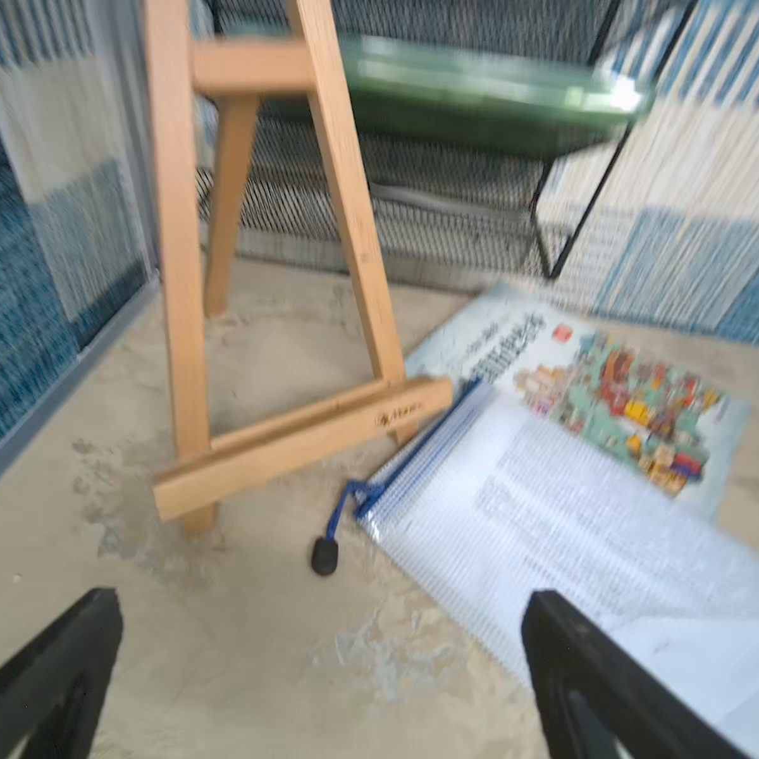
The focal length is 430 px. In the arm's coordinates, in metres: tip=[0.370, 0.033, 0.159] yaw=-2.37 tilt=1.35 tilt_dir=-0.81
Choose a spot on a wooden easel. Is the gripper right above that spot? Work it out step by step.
Wooden easel: at (234, 72)
Spot straight below the gripper: (307, 758)
Offset right in the picture ≈ -0.049 m
Offset up in the picture ≈ 0.192 m
Picture right, in the arm's axes = (cos(yaw), sin(yaw)) = (cos(-2.37), sin(-2.37)) = (-0.717, -0.697)
Picture up, in the arm's axes = (-sin(yaw), cos(yaw)) = (0.697, -0.717)
Move = offset right × picture right + offset up × picture up = -0.049 × (-0.717, -0.697) + 0.192 × (0.697, -0.717) = (0.169, -0.104) m
Target = tip + move = (0.370, 0.033) + (0.169, -0.104) = (0.539, -0.071) m
Distance to move = √(0.169² + (-0.104)²) = 0.198 m
Lined up (within 0.02 m)? 0.198 ≥ 0.02, so no
